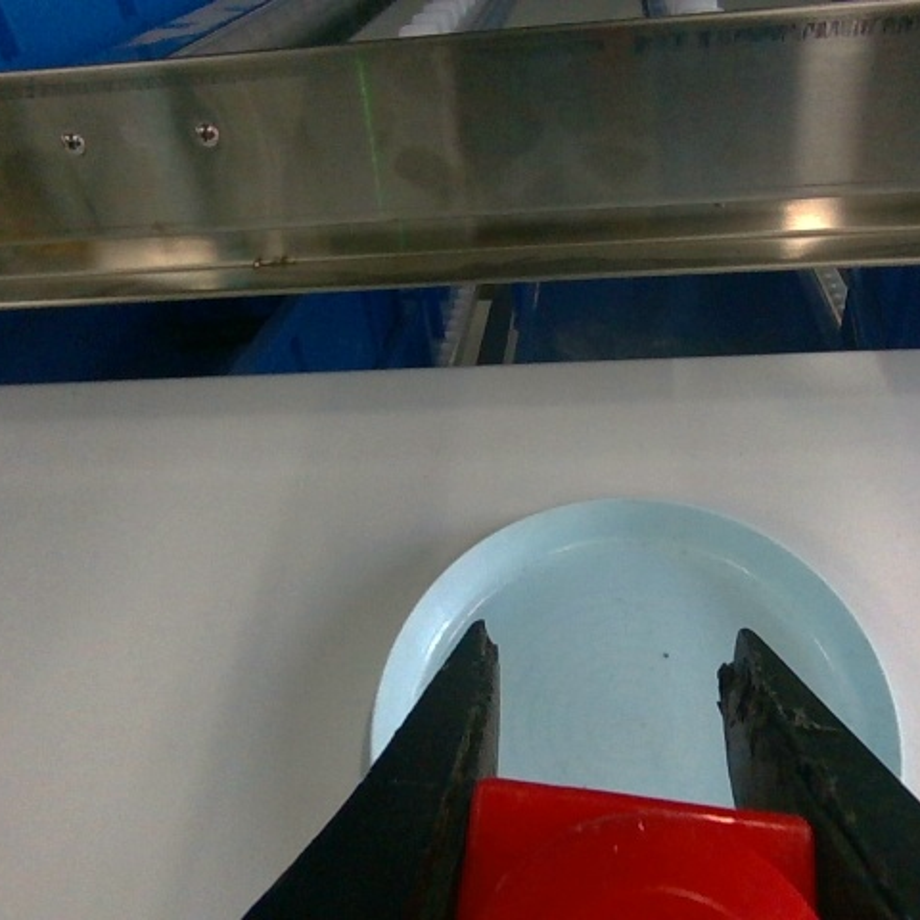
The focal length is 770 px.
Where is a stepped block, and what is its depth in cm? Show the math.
Pixel: (641, 865)
Opposite edges: (468, 849), (811, 849)
Size in the image = 811 - 468 = 343 px
Real size ~ 3.1 cm
Distance = focal length * real size / size in the image = 770 * 3.1 / 343 = 7.0 cm
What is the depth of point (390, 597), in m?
0.335
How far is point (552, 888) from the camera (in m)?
0.064
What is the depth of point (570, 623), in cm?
31.4
